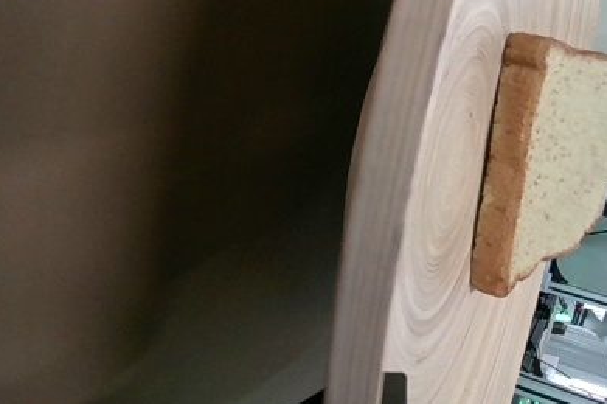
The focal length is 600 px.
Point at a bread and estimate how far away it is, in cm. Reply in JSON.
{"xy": [561, 112], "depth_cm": 20.7}
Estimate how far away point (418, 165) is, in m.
0.10
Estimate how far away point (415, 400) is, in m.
0.18
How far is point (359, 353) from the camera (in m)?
0.10
